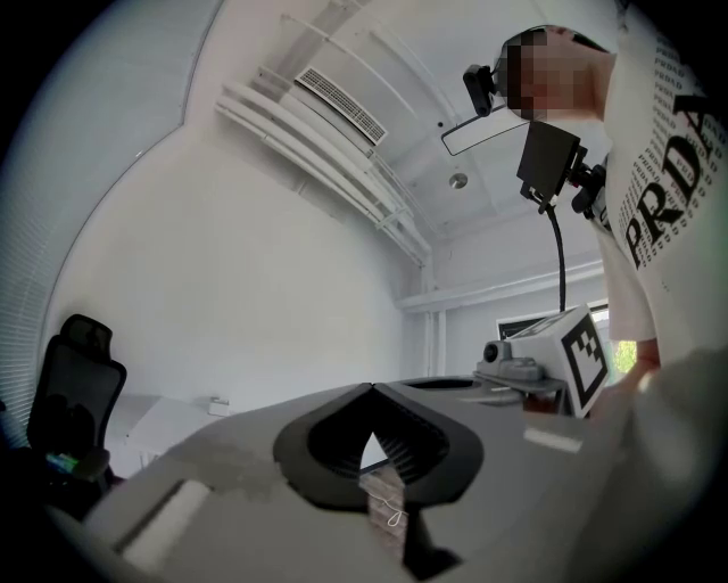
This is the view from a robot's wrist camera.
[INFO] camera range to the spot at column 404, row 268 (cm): 278
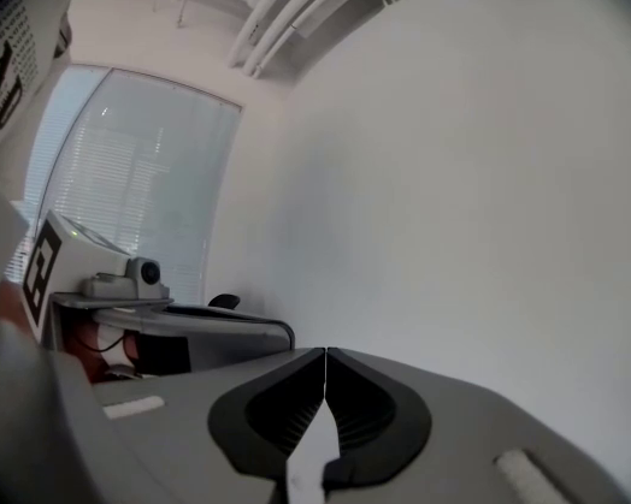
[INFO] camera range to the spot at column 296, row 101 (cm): 97
